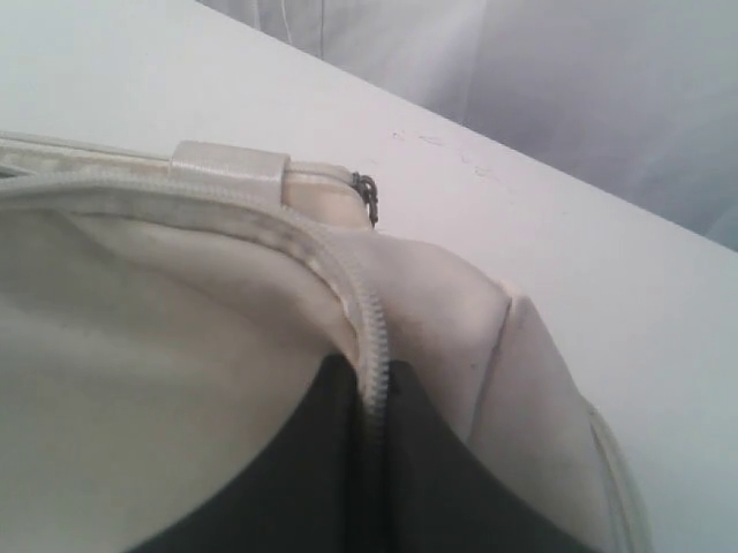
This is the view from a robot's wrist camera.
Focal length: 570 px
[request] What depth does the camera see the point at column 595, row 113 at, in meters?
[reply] About 0.458 meters from the camera.
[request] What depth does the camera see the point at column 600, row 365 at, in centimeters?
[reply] That's 34.8 centimeters.
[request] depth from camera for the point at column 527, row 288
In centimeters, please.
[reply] Maybe 37.2 centimeters.
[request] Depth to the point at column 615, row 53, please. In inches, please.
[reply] The depth is 16.3 inches.
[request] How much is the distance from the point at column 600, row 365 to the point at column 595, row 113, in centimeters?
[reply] Roughly 21.5 centimeters.
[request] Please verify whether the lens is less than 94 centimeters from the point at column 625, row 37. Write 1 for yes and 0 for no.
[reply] 1
